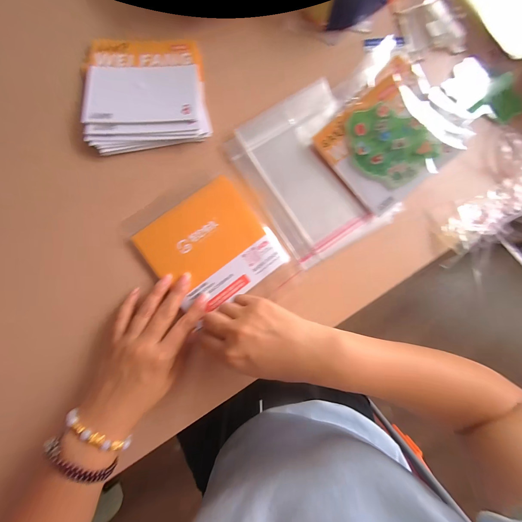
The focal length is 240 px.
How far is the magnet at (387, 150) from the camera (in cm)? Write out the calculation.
Edge pixels: (352, 112), (419, 173)
Actual span ≈ 11.5 cm
Apparent span = √((419 − 352)² + (173 − 112)²) = 91 px
Distance = focal length × actual span / apparent span = 240 × 11.5 / 91 = 30.3 cm
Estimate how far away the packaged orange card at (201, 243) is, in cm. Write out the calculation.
Edge pixels: (156, 276), (253, 208)
Actual span ≈ 14.2 cm
Apparent span = √((253 − 156)² + (276 − 208)²) = 118 px
Distance = focal length × actual span / apparent span = 240 × 14.2 / 118 = 28.9 cm
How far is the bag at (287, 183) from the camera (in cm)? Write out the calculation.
Edge pixels: (269, 108), (354, 235)
Actual span ≈ 19.9 cm
Apparent span = √((354 − 269)² + (235 − 108)²) = 153 px
Distance = focal length × actual span / apparent span = 240 × 19.9 / 153 = 31.2 cm
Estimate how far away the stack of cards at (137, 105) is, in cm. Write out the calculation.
Edge pixels: (80, 120), (210, 120)
Actual span ≈ 16.7 cm
Apparent span = 210 − 80 = 130 px
Distance = focal length × actual span / apparent span = 240 × 16.7 / 130 = 30.8 cm
